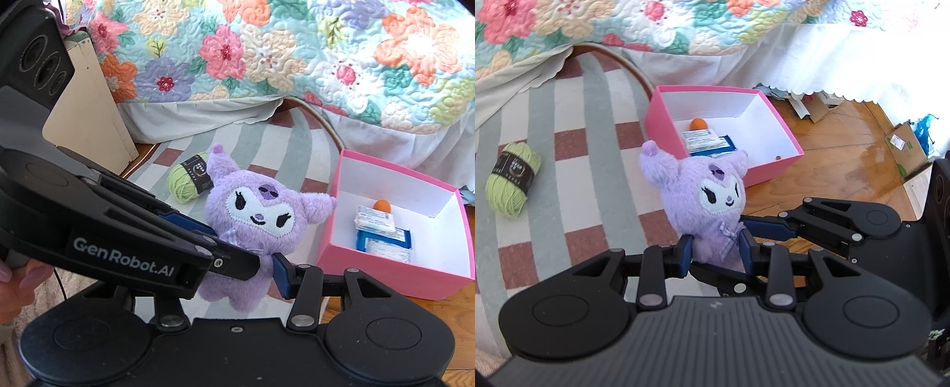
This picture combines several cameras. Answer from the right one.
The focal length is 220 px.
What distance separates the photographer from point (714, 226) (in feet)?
0.455

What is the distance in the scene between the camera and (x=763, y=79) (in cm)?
59.9

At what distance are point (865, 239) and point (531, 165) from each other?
1.379 ft

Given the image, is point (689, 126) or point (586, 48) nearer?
point (586, 48)

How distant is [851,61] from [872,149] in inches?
35.28

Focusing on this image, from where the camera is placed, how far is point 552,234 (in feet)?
0.900

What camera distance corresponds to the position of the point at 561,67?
13.24 inches

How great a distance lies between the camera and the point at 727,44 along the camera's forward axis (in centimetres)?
38.3

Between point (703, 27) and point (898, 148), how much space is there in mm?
1696

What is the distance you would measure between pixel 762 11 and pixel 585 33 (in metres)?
0.332

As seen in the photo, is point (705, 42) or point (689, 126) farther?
point (689, 126)

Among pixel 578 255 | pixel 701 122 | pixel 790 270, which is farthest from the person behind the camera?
pixel 701 122

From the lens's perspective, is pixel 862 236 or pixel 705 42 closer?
pixel 862 236

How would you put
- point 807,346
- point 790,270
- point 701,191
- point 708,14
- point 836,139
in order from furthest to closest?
point 836,139, point 708,14, point 701,191, point 790,270, point 807,346

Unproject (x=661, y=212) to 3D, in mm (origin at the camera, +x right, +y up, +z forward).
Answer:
(-92, -52, 377)

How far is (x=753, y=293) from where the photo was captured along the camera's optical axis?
0.103 m

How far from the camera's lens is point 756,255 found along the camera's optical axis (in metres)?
0.106

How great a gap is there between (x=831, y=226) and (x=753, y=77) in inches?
22.02

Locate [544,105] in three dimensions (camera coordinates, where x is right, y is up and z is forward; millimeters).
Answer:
(-359, 165, 346)

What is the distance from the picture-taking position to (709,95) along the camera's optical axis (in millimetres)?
458

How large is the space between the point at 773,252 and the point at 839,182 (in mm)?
738

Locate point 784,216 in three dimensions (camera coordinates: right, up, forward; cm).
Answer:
(5.3, -2.5, 16.1)

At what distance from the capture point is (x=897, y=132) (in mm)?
1243
